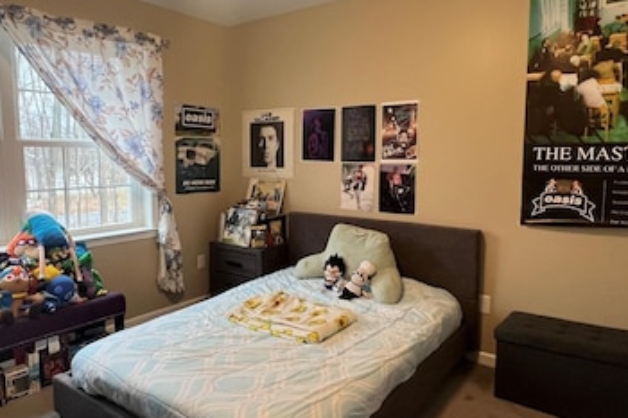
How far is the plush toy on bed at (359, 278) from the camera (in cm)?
284.7
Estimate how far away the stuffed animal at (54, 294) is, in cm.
262.1
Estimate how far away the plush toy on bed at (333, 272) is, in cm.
299.4
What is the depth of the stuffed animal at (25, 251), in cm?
270.9
